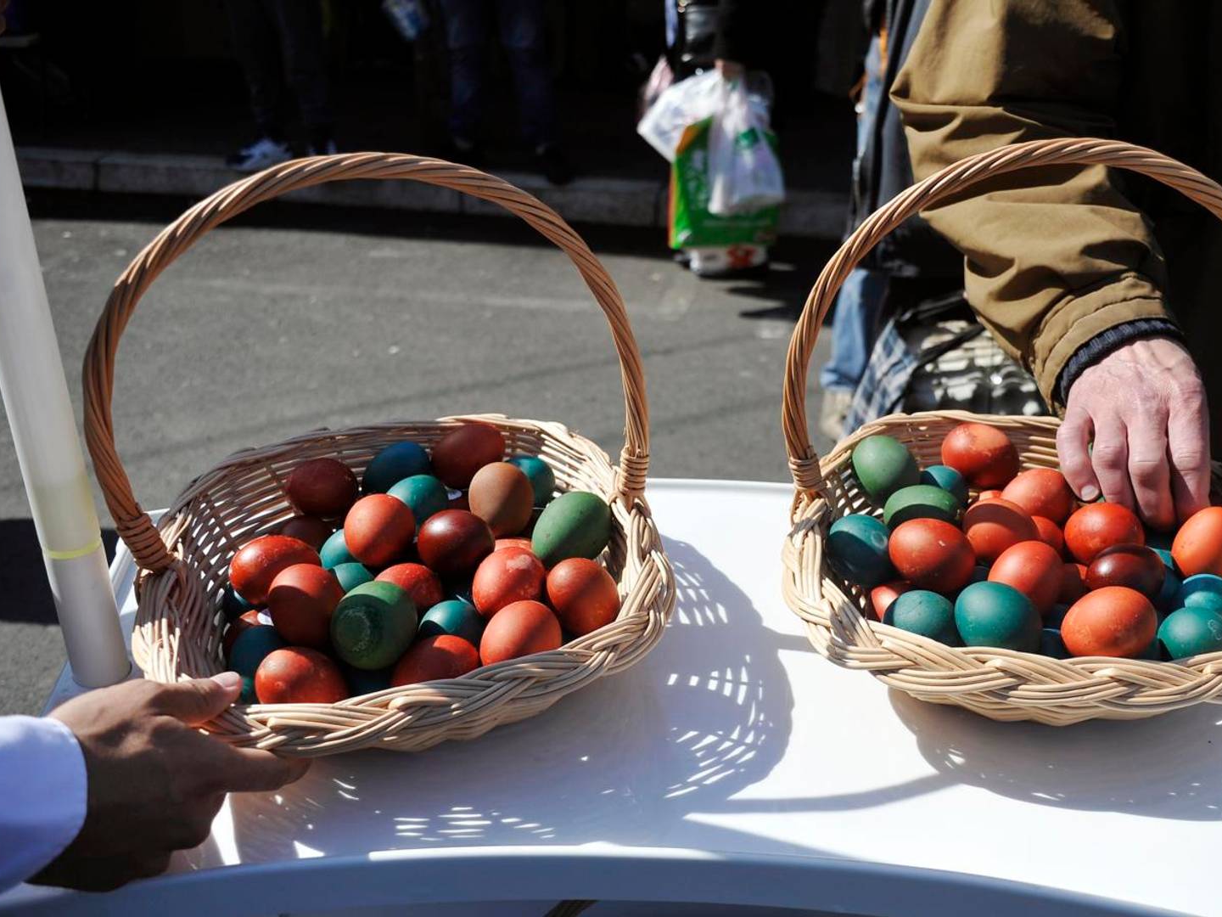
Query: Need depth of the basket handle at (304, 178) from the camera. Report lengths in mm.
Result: 960 mm
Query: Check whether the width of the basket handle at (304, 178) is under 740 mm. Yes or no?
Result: yes
